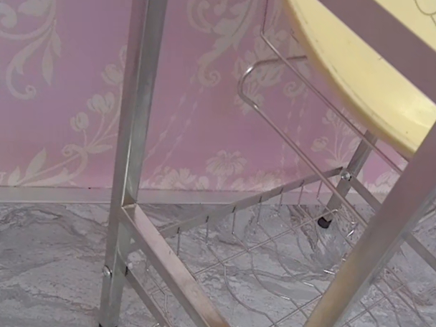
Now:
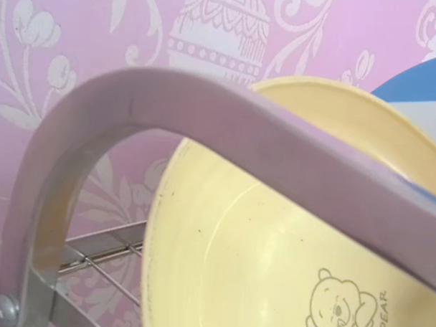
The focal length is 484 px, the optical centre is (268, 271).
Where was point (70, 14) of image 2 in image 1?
out of view
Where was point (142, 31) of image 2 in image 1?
out of view
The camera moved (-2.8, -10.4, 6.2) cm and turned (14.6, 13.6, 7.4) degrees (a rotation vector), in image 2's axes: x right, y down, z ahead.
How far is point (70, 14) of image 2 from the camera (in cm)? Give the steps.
Match in image 1: out of view, so can't triangulate
Depth by eye: about 28.8 cm
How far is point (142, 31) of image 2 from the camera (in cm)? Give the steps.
Match in image 1: out of view, so can't triangulate
Depth by eye: about 31.6 cm
